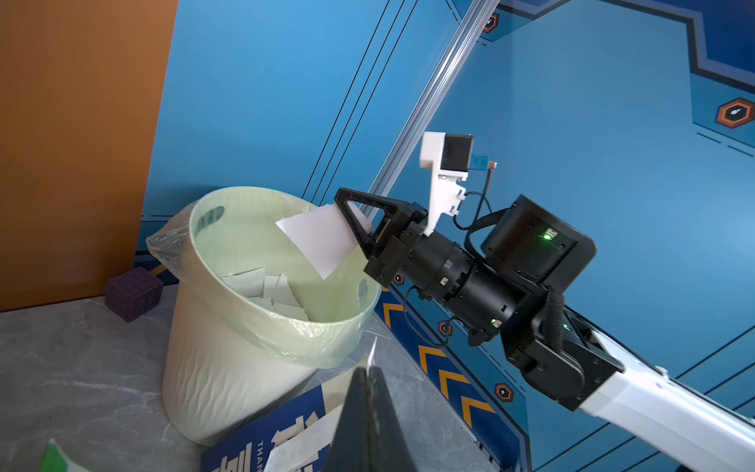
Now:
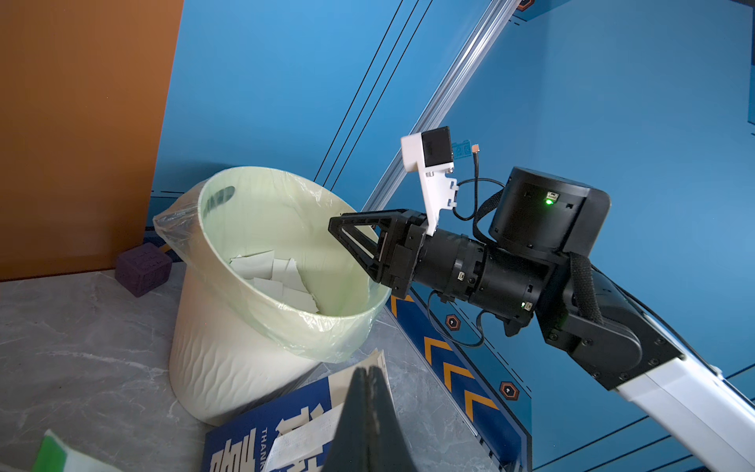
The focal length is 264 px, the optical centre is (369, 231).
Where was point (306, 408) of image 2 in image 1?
[300, 417]
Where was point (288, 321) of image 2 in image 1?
[279, 329]
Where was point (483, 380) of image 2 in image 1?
[478, 384]
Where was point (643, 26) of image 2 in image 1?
[596, 43]
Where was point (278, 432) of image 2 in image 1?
[274, 443]
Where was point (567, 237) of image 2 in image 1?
moved
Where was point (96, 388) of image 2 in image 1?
[87, 416]
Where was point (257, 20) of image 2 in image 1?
[241, 51]
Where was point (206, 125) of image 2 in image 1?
[195, 149]
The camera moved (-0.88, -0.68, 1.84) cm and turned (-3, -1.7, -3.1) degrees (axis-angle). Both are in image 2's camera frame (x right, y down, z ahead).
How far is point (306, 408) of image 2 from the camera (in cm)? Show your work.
Match in image 1: (300, 417)
Lens distortion: small, but non-square pixels can throw off triangulation
Estimated depth ≈ 30.5 cm
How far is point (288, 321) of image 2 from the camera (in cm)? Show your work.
Match in image 1: (279, 329)
Lens distortion: small
With the camera's turn undone = (279, 329) rotated by (3, 1.7, 3.1) degrees = (284, 308)
Shift in y = 308 - 321 = -13 px
Pixels from centre = 308 - 231 = 77 px
Depth = (focal length × move down - pixels from centre × move ahead) / shift = (264 × (-0.68) - 77 × 1.84) / (-13) = (-179.52 - 141.68) / (-13) = -321.2 / (-13) = 24.7 cm
